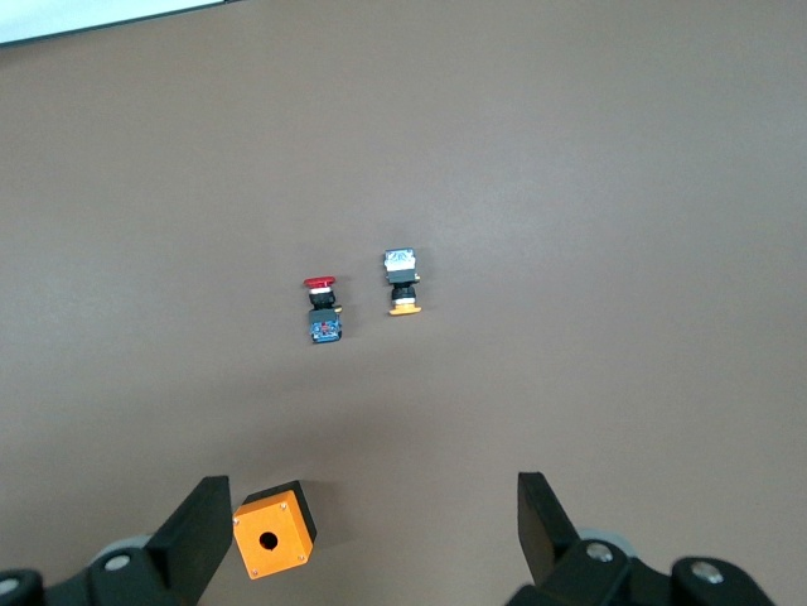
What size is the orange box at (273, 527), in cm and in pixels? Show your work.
Actual size ≈ 9.5 cm
Endpoints: (261, 491), (287, 569)
Size in the image = √((287 − 261)² + (569 − 491)²) = 82 px
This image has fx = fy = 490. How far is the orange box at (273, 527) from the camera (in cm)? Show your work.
Depth = focal length × actual size / size in the image = 490 × 9.5 / 82 = 56.8 cm
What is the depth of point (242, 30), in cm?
58.8
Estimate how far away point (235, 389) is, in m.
0.61
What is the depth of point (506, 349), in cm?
60.7
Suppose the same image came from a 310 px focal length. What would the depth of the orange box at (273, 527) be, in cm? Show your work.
Depth = focal length × actual size / size in the image = 310 × 9.5 / 82 = 35.9 cm
